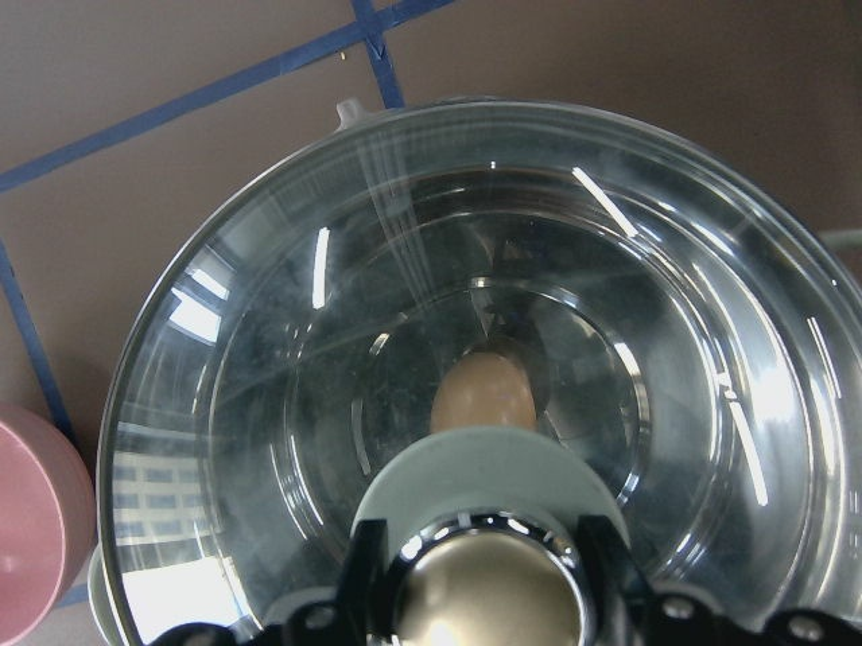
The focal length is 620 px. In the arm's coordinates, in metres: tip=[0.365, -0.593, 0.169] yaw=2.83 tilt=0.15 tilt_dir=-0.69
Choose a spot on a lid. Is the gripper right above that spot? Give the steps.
Lid: pixel (687, 323)
Spot straight below the gripper: (481, 552)
Error right in the image ~ 0.075 m
Error up in the image ~ 0.054 m
Image right, in the arm's axes = (cos(yaw), sin(yaw)) = (cos(2.83), sin(2.83)) = (-0.952, 0.307)
Image up, in the arm's axes = (-sin(yaw), cos(yaw)) = (-0.307, -0.952)
Move = error right * image right + error up * image up = 0.075 * (-0.952, 0.307) + 0.054 * (-0.307, -0.952) = (-0.088, -0.028) m
New position = tip + move = (0.365, -0.593) + (-0.088, -0.028) = (0.277, -0.621) m
Length of the move = sqrt((-0.088)**2 + (-0.028)**2) = 0.092 m
Lined up (within 0.02 m)? 0.092 >= 0.02, so no
